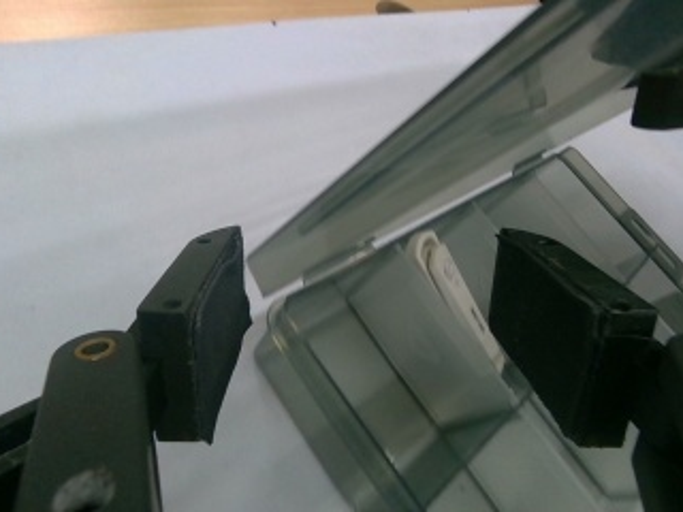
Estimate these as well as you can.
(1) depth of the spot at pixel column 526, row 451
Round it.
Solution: About 15 cm
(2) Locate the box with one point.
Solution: column 383, row 427
